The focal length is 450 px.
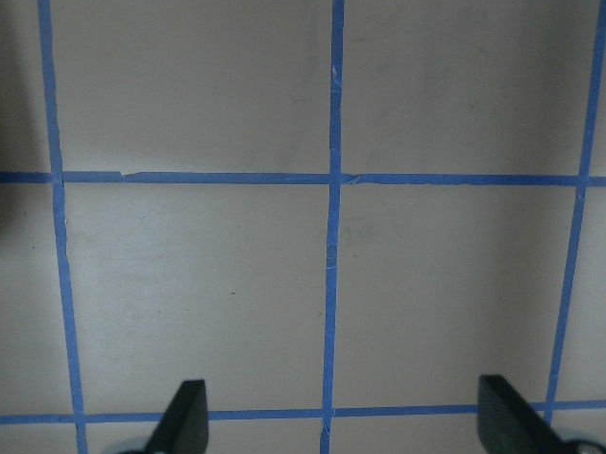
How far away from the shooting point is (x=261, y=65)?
1.301 feet

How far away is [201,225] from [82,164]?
11.8cm

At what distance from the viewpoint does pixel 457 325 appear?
457 millimetres

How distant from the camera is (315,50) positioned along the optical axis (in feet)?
1.30

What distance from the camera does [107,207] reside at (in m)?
0.41

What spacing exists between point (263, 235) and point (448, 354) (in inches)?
9.01

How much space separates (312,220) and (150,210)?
0.498 feet

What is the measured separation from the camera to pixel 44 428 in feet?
1.49

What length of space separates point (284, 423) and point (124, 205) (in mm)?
275

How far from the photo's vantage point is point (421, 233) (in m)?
0.44

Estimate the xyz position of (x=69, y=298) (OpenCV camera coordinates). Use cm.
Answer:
(-22.3, 6.9, 42.9)

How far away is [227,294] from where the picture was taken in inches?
17.22

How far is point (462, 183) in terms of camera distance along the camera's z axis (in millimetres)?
428

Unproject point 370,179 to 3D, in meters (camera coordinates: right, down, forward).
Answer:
(0.064, -0.045, 0.423)

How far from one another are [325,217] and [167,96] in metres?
0.18

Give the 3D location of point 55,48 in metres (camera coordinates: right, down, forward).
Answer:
(-0.213, -0.154, 0.384)

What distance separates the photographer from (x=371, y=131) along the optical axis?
41.4 cm

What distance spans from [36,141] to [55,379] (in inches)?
9.17
